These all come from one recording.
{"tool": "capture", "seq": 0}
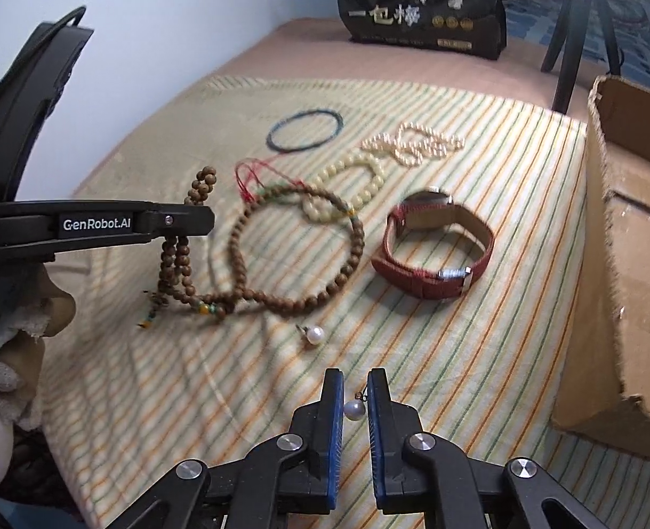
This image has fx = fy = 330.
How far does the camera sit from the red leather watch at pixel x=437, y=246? ~17.6 cm.
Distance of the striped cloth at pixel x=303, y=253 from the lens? ~19.5 cm.
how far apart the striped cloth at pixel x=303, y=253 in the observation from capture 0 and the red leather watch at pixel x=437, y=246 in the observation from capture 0 ~7.8 cm.
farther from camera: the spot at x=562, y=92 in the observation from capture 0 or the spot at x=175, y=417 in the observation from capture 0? The spot at x=562, y=92 in the observation from capture 0.
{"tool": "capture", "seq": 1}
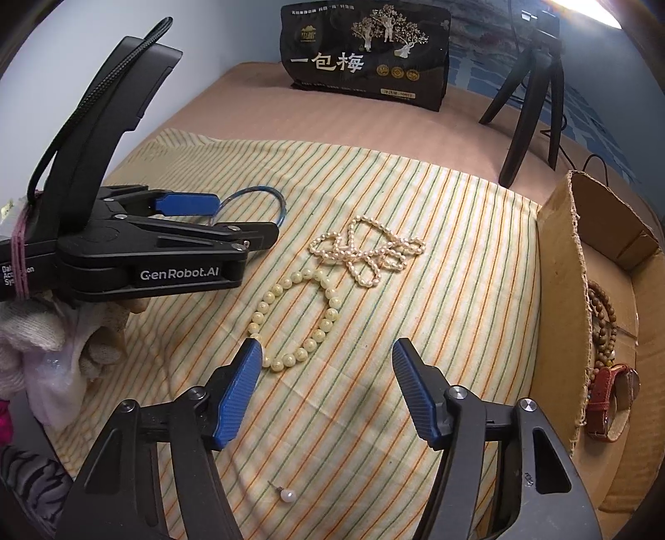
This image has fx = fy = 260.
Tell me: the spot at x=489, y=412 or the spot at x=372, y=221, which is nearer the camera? The spot at x=489, y=412.
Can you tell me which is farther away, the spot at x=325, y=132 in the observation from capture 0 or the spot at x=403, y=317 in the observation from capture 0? The spot at x=325, y=132 in the observation from capture 0.
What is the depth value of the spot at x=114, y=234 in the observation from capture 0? ~10.4 cm.
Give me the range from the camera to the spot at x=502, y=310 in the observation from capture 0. ~14.3 cm.
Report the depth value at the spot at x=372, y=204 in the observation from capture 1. ~18.8 cm.
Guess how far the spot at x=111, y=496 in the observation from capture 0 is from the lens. ~13.4 cm.
